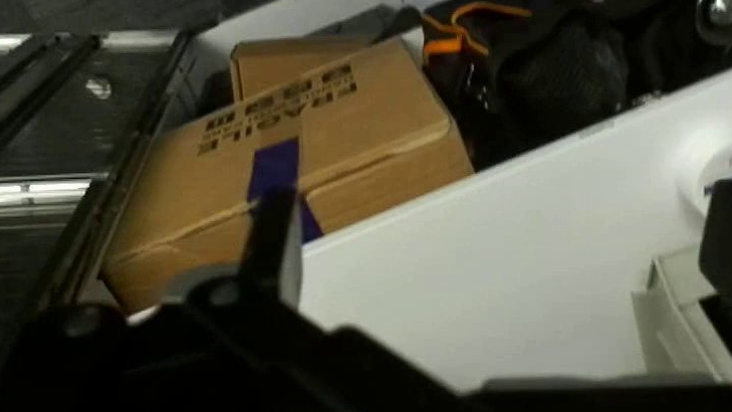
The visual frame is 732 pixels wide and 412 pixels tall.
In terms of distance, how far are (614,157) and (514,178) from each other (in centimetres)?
7.8

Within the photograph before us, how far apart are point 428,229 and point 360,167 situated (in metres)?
0.128

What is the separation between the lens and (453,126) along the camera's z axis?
2.132ft

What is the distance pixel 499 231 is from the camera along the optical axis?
55.7 centimetres

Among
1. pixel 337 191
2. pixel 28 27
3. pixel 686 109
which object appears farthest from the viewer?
pixel 28 27

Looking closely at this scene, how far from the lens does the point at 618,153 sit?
545 millimetres

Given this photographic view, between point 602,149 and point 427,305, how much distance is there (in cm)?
18.0

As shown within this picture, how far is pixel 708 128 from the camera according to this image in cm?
54.4

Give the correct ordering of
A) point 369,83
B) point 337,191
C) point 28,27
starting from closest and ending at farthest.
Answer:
1. point 337,191
2. point 369,83
3. point 28,27

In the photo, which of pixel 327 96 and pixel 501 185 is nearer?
pixel 501 185

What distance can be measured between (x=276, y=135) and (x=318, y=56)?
0.241 metres

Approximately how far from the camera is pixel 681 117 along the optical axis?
1.767 feet

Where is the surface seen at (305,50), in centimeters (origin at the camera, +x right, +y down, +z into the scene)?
(-8.2, -21.3, 100.0)

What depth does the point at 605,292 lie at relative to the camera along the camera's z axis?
1.925ft

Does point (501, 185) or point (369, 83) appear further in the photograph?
point (369, 83)

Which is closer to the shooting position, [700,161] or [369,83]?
[700,161]

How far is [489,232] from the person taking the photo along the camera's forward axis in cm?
55.6

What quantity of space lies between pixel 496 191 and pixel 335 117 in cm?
26.7

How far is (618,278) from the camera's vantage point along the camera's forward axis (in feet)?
1.914

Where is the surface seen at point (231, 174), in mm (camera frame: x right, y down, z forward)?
(-133, -32, 731)

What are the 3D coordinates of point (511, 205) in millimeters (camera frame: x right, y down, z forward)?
(110, -1, 550)

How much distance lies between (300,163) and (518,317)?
0.816 ft

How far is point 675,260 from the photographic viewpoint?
57.5 cm
